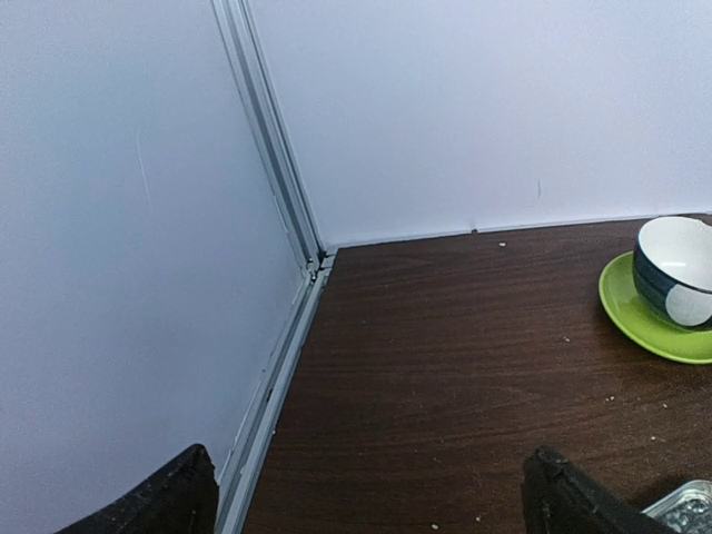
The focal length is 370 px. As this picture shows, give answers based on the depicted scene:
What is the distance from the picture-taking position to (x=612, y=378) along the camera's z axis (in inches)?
9.15

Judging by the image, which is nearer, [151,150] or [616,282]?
[151,150]

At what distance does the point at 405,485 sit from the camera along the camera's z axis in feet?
0.696

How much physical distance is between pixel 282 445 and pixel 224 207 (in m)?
0.222

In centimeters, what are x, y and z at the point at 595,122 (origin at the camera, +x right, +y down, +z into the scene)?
(28.1, -18.9, 37.0)

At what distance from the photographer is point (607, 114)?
36.0 centimetres

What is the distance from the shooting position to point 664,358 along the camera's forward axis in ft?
0.749

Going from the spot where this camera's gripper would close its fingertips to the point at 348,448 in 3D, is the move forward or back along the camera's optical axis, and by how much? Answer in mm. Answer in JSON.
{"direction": "forward", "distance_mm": 151}

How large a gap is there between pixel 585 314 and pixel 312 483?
264 mm

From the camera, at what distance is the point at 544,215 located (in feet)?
1.467

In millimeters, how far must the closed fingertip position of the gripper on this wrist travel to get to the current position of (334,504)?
150

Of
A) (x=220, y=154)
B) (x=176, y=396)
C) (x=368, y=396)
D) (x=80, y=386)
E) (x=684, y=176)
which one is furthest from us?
(x=684, y=176)

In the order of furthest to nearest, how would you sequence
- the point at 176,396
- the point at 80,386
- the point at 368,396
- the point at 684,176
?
the point at 684,176 > the point at 368,396 > the point at 176,396 > the point at 80,386

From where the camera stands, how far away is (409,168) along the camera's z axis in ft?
1.465

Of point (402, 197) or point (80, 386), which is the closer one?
point (80, 386)

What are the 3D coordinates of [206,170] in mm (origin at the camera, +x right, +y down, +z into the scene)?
(-146, -98, 313)

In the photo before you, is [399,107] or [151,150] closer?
[151,150]

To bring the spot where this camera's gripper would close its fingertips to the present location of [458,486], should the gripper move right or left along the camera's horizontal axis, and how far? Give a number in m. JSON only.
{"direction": "right", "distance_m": 0.057}

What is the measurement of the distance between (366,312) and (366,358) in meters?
0.063

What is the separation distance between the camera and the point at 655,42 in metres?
0.293

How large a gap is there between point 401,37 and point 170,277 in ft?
1.129

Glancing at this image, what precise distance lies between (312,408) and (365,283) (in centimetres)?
16.5

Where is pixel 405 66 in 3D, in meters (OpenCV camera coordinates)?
(0.046, -0.241, 0.379)

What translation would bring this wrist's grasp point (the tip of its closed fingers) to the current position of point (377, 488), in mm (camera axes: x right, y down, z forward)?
(7, 82, 121)

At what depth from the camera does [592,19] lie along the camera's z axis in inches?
11.90

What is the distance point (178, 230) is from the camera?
0.891 feet

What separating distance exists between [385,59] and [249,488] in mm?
439
